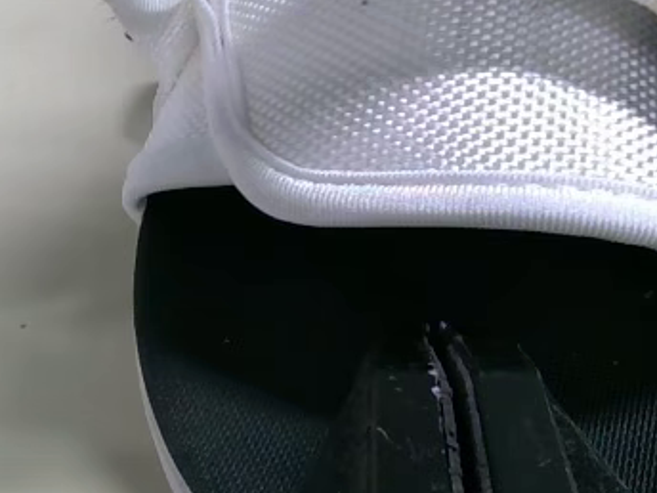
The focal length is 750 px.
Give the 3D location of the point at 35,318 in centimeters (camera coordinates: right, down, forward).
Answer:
(-4.9, 1.2, 13.0)

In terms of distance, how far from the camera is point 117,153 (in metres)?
0.158

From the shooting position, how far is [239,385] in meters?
0.108

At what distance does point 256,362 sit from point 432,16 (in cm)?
5.3

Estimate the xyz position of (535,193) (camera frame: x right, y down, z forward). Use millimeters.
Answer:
(21, -5, 74)

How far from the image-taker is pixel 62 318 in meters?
0.128

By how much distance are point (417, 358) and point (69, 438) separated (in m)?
0.063

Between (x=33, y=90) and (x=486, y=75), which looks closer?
(x=486, y=75)

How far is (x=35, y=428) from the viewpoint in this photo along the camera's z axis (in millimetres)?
115

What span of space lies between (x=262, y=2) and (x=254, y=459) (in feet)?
0.200

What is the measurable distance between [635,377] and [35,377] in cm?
9.1

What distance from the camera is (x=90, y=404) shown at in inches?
4.54

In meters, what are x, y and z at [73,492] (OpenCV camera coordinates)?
(-0.036, 0.035, 0.107)

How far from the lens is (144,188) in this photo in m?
0.127

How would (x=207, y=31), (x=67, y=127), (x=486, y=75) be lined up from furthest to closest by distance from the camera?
(x=67, y=127)
(x=207, y=31)
(x=486, y=75)

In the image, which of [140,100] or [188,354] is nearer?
[188,354]

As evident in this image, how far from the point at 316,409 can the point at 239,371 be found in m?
0.013

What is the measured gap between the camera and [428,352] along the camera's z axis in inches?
3.00

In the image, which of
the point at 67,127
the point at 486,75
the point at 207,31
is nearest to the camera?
the point at 486,75

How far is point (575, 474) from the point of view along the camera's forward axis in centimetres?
6.2

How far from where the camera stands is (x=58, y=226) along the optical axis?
14.5 centimetres
